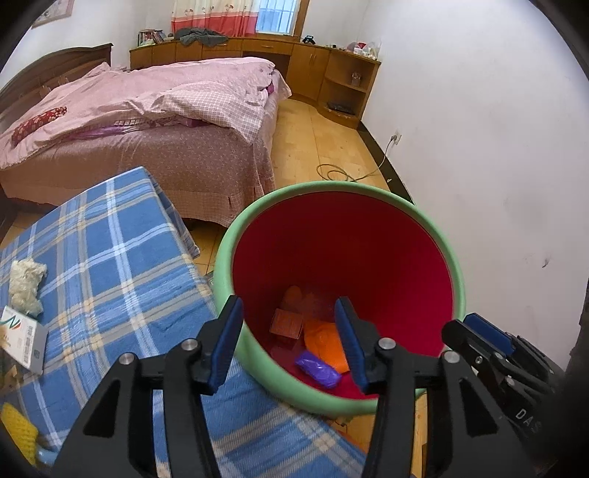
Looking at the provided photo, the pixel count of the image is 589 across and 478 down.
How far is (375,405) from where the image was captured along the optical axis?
11.3 cm

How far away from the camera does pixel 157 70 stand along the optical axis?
1188 mm

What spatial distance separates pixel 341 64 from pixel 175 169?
2234mm

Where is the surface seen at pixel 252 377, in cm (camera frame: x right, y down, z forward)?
(-2.6, 8.8, 12.8)

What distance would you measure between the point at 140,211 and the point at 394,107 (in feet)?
5.881

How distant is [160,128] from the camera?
1.846 feet

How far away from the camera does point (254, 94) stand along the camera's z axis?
0.783 meters

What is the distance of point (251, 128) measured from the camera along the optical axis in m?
0.594

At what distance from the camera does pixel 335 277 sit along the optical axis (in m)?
0.373

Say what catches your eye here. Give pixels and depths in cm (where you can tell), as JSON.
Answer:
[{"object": "small white card box", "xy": [24, 340]}, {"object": "small brown box", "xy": [287, 323], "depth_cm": 35.1}, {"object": "orange crinkly bag", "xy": [324, 340], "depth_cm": 36.3}, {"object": "purple wrapper", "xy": [317, 367], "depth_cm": 30.8}, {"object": "white crumpled tissue", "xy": [25, 281]}]

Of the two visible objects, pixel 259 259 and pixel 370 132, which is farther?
pixel 370 132

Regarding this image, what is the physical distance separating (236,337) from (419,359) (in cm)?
8.3

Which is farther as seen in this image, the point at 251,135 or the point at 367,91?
the point at 367,91

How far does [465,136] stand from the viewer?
2.403 ft

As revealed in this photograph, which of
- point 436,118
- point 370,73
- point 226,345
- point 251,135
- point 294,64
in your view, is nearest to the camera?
point 226,345

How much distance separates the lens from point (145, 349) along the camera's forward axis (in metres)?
0.132

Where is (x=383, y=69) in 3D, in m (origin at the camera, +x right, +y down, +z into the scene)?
(0.821, -1.559, 1.466)

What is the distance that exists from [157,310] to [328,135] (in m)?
2.000
